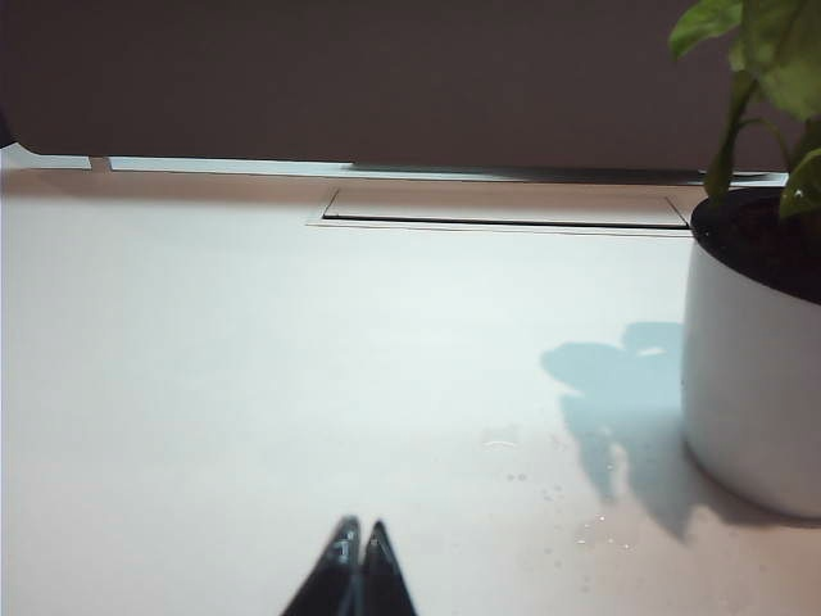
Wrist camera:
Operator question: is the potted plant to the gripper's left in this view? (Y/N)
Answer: N.
